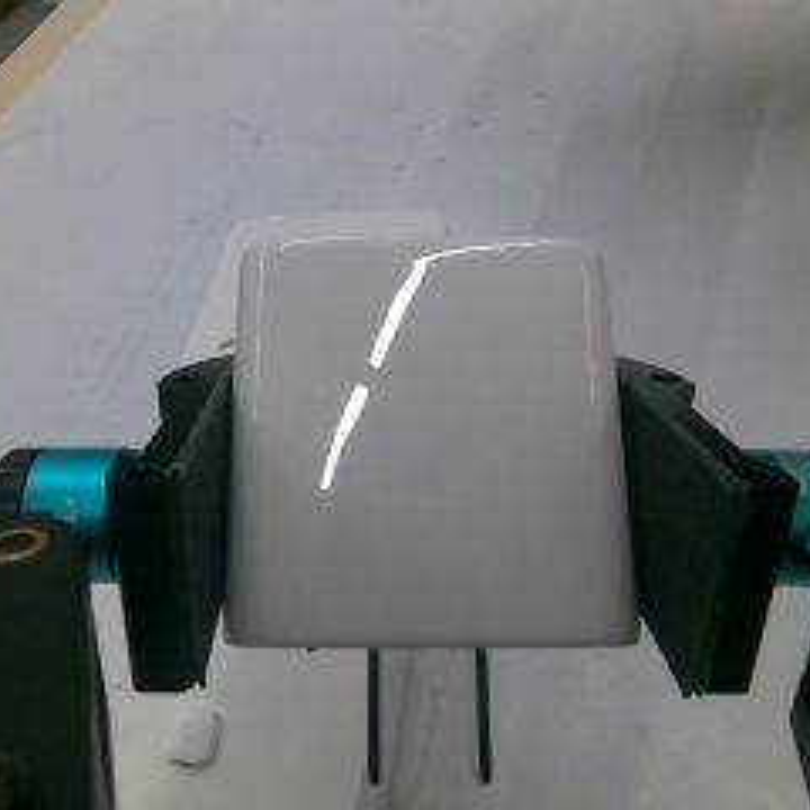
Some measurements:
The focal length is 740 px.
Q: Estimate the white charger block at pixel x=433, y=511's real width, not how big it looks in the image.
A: 4.9 cm
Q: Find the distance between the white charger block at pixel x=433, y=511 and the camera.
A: 9.1 cm
